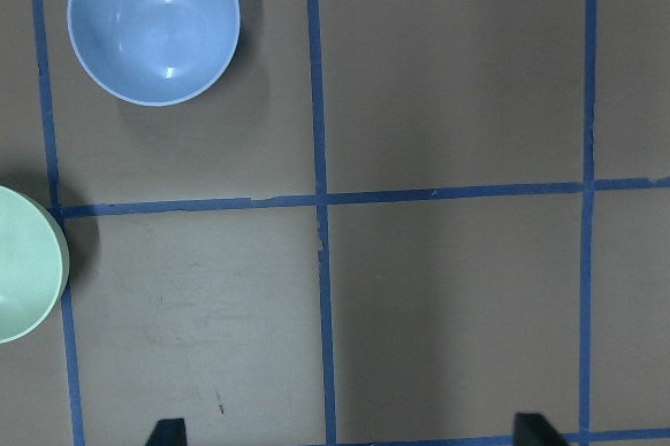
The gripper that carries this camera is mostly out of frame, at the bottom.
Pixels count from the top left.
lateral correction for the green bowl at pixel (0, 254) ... Left 0.292 meters
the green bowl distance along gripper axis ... 0.325 meters
